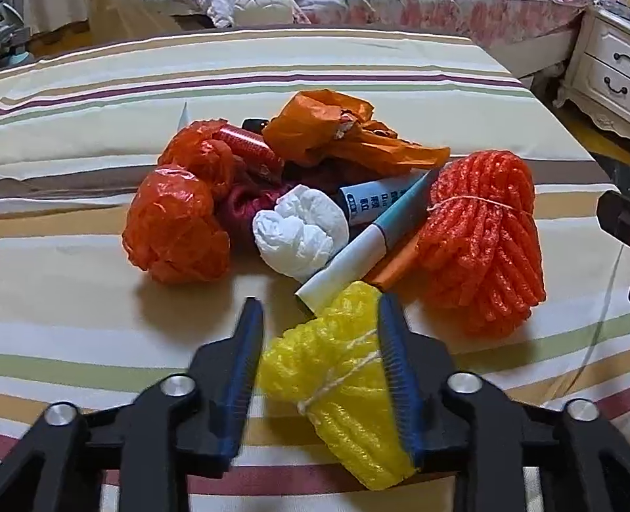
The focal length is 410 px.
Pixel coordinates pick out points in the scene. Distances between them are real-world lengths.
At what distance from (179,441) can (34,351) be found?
0.14m

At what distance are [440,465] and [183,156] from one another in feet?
0.51

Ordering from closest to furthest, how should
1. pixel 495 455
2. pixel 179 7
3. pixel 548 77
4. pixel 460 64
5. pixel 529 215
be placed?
pixel 495 455, pixel 529 215, pixel 460 64, pixel 179 7, pixel 548 77

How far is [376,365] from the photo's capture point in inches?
4.69

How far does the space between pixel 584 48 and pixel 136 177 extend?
6.307ft

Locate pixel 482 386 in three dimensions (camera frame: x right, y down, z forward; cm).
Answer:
(3.5, 2.9, 7.8)

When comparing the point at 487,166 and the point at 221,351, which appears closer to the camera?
the point at 221,351

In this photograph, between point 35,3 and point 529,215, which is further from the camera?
point 35,3

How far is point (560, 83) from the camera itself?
153.0cm

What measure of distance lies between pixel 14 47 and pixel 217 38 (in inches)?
86.76

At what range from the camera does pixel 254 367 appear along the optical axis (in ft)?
0.32

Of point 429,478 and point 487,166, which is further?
point 487,166

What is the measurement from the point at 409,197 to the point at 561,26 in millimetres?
1652

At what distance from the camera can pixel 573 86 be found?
1.48 metres

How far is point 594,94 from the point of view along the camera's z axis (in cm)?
140.9

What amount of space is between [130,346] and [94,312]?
1.10 inches

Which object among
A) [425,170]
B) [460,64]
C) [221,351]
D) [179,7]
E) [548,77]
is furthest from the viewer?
[548,77]

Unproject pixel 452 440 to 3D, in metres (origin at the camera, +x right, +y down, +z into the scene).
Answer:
(0.026, 0.036, 0.070)

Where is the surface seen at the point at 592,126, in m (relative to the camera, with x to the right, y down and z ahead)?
(1.336, -0.580, 1.528)

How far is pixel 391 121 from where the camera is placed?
0.926ft

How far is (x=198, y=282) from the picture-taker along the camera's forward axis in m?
0.19

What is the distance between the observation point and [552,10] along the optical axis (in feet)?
3.49

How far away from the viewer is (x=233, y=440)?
0.242 feet
